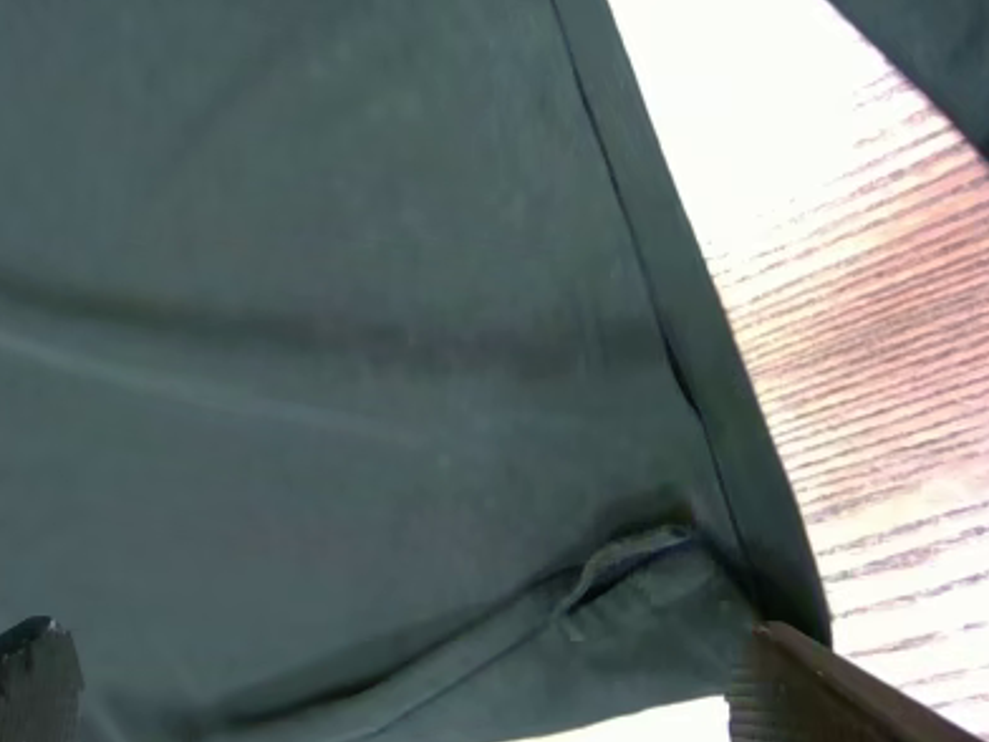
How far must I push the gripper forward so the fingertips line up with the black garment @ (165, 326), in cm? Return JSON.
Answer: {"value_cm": 17.8}
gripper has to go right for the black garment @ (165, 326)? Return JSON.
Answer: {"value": false}
